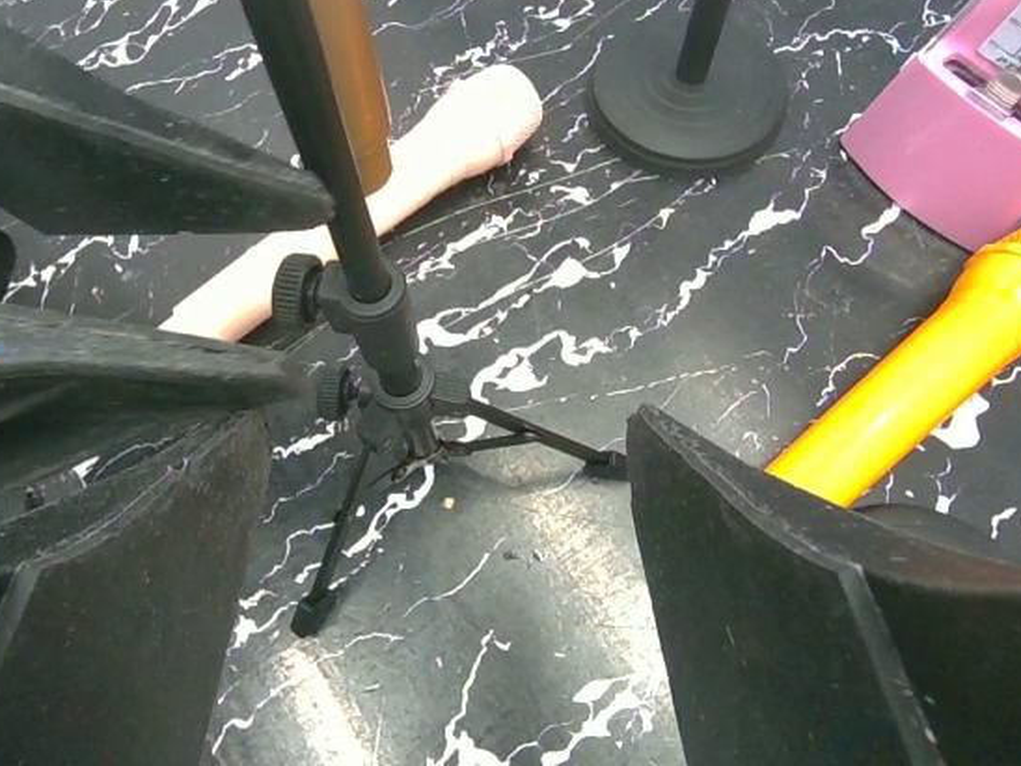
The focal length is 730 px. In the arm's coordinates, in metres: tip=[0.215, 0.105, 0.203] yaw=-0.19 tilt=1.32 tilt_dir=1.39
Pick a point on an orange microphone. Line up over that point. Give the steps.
Orange microphone: pixel (992, 319)
Where the gripper would land: (476, 561)
Offset right in the picture ≈ 0.223 m
Offset up in the picture ≈ 0.090 m
Picture right, in the arm's axes = (cos(yaw), sin(yaw)) = (cos(-0.19), sin(-0.19)) = (0.982, -0.189)
Picture up, in the arm's axes = (-sin(yaw), cos(yaw)) = (0.189, 0.982)
Move = offset right × picture right + offset up × picture up = 0.223 × (0.982, -0.189) + 0.090 × (0.189, 0.982) = (0.236, 0.046) m
New position = tip + move = (0.215, 0.105) + (0.236, 0.046) = (0.451, 0.151) m
Distance to move = √(0.236² + 0.046²) = 0.240 m
Already lined up (within 0.02 m)? 0.240 ≥ 0.02, so no
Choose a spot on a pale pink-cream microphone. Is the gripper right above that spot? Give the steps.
Pale pink-cream microphone: pixel (485, 114)
Where the gripper would land: (476, 561)
Offset right in the picture ≈ 0.010 m
Offset up in the picture ≈ 0.210 m
Picture right, in the arm's axes = (cos(yaw), sin(yaw)) = (cos(-0.19), sin(-0.19)) = (0.982, -0.189)
Picture up, in the arm's axes = (-sin(yaw), cos(yaw)) = (0.189, 0.982)
Move = offset right × picture right + offset up × picture up = 0.010 × (0.982, -0.189) + 0.210 × (0.189, 0.982) = (0.050, 0.204) m
New position = tip + move = (0.215, 0.105) + (0.050, 0.204) = (0.265, 0.309) m
Distance to move = √(0.050² + 0.204²) = 0.210 m
Lined up (within 0.02 m)? 0.210 ≥ 0.02, so no
